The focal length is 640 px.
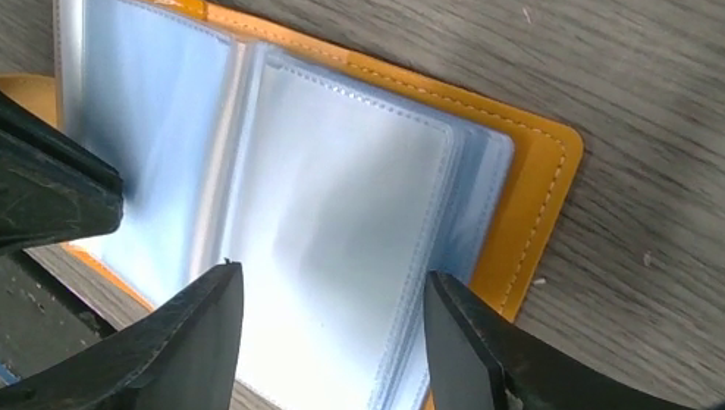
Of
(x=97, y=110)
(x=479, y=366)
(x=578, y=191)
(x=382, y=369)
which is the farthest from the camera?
(x=97, y=110)

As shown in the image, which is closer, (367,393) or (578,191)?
(578,191)

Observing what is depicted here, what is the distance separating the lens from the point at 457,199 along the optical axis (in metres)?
0.142

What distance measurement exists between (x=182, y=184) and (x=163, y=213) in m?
0.014

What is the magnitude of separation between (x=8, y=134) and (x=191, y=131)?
0.154 ft

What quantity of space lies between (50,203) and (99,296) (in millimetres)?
70

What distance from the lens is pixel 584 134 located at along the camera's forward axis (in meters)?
0.135

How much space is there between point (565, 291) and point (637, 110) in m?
0.043

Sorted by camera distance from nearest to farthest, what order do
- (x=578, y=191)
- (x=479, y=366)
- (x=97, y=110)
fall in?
(x=479, y=366)
(x=578, y=191)
(x=97, y=110)

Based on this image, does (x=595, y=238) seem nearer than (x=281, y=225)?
Yes

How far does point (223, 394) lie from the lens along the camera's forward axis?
12.7 centimetres

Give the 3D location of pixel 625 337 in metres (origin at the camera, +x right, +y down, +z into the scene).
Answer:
(0.058, 0.029, 0.141)

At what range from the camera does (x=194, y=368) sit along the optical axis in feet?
0.333

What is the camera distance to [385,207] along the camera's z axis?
0.149 meters

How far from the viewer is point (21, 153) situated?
162 mm

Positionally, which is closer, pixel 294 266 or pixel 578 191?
pixel 578 191

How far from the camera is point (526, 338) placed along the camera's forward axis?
10.1 centimetres

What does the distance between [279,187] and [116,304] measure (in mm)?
102

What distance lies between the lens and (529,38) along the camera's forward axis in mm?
135

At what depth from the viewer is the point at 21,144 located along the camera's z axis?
0.164 meters

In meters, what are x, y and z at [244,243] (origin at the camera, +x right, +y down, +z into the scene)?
(-0.033, 0.011, 0.174)

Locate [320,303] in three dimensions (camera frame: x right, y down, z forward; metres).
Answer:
(-0.011, 0.026, 0.165)

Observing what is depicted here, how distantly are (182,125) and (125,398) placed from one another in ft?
0.372
